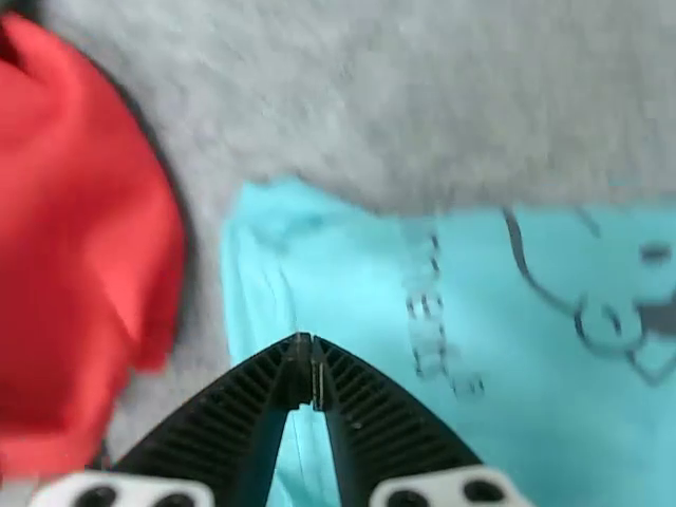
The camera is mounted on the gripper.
As the crow flies, the surface at (531,195) to the surface at (130,121) is 0.13 metres.
The distance from the camera to the surface at (346,371) is 0.11 metres.
The scene depth at the surface at (531,195) is 0.16 metres.
Between the surface at (636,489) and the surface at (101,455), the lens is nearest to the surface at (636,489).
The camera sees the surface at (229,109) at a depth of 0.15 metres.
